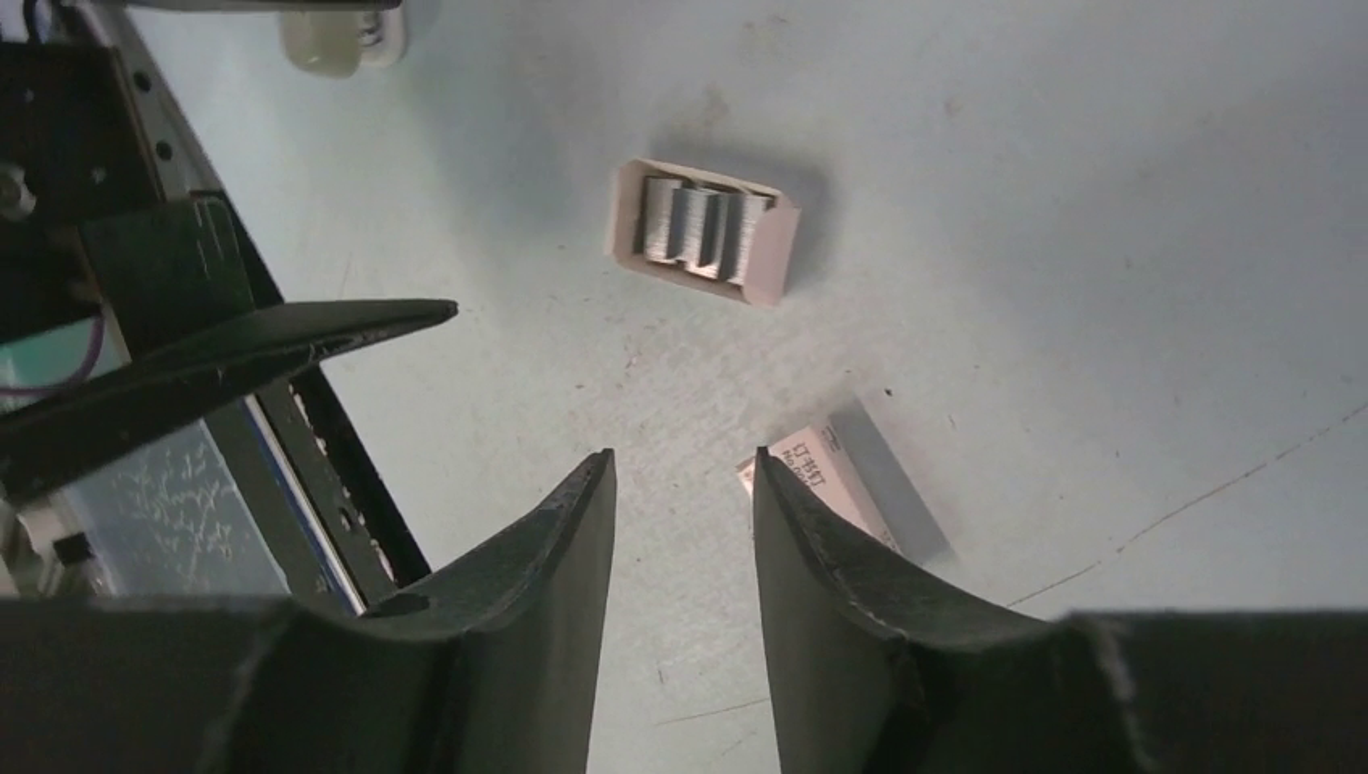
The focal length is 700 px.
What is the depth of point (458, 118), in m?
0.273
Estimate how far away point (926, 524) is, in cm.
20.5
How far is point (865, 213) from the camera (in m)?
0.193
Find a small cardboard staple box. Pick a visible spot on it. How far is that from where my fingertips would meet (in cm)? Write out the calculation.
Where the fingertips would meet: at (682, 466), depth ≈ 14.9 cm
Small cardboard staple box: at (776, 226), depth ≈ 19.1 cm
Ahead = object depth - fingertip depth = 19.1 - 14.9 = 4.2 cm
Right of the fingertips ≈ 2.5 cm
Down from the fingertips ≈ -6.1 cm
Total distance = sqrt(ahead^2 + right^2 + down^2) = sqrt(4.2^2 + 2.5^2 + (-6.1)^2) = 7.8 cm
